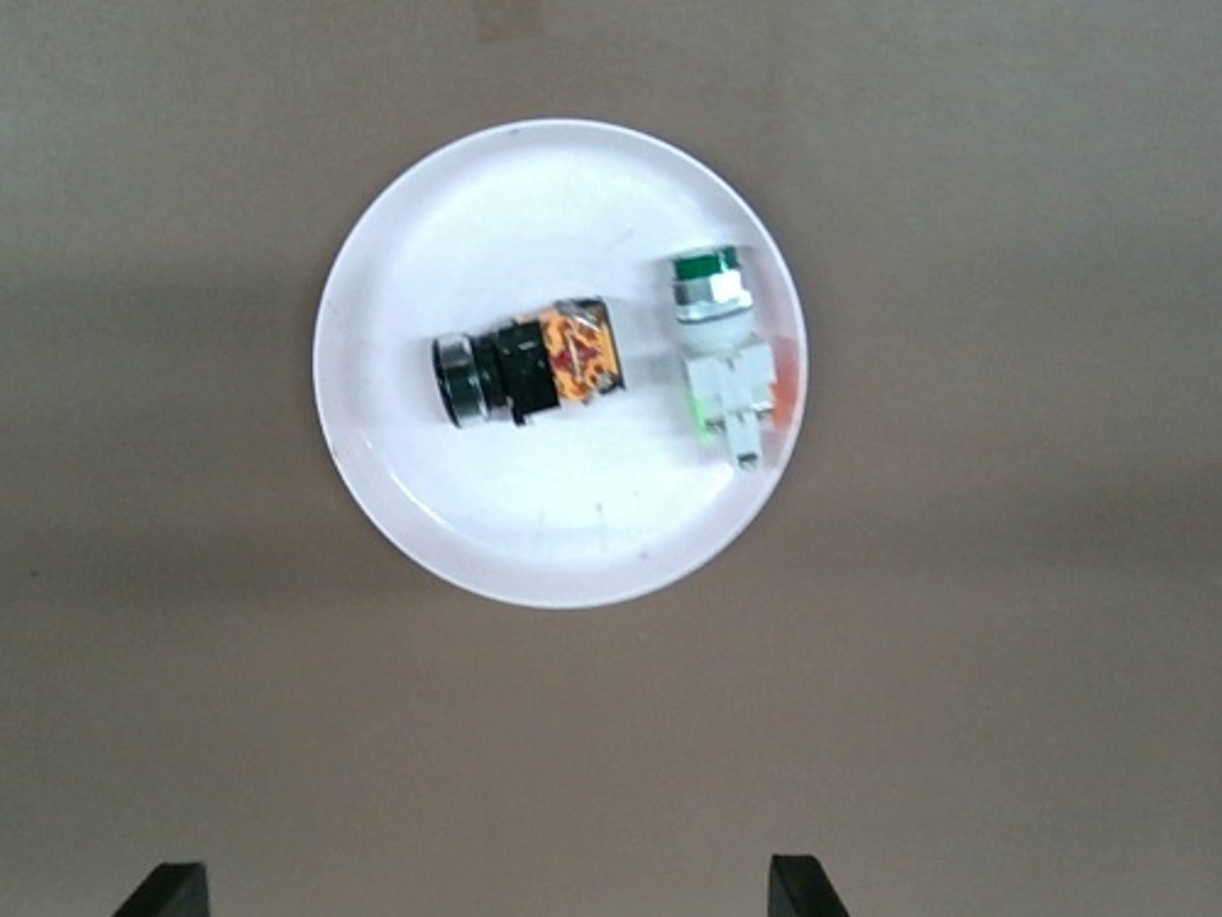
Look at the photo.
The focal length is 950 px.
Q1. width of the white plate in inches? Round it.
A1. 7 in

